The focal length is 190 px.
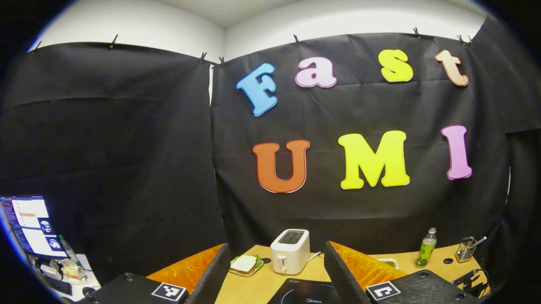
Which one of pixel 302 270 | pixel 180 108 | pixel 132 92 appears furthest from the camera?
pixel 180 108

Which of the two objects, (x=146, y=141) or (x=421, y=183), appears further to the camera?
(x=146, y=141)

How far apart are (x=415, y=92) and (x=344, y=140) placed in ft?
1.576

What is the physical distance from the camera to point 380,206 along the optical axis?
0.734 metres

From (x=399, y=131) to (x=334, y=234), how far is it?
25.31 inches

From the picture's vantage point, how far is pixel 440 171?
0.615m

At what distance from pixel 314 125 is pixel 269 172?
1.170 feet

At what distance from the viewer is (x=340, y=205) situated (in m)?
0.815

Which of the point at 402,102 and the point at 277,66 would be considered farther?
the point at 277,66

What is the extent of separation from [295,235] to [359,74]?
0.919 meters

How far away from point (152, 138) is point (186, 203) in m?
0.419

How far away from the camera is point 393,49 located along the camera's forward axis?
2.371 ft

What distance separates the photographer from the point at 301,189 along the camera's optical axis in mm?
902

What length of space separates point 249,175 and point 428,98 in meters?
1.059

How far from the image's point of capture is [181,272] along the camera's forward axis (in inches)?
3.38

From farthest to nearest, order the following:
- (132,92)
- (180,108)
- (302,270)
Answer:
1. (180,108)
2. (132,92)
3. (302,270)

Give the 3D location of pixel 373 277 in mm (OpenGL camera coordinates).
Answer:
(59, -81, -74)

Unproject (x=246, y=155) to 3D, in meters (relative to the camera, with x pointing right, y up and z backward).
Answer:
(-0.135, -0.021, -1.041)

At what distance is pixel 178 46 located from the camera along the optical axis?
1.206 metres

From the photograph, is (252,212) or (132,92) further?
(252,212)

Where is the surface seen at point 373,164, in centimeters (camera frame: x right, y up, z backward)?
(46.6, -6.1, -76.7)

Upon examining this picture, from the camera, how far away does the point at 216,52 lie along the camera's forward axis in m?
1.504

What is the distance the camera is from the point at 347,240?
779mm
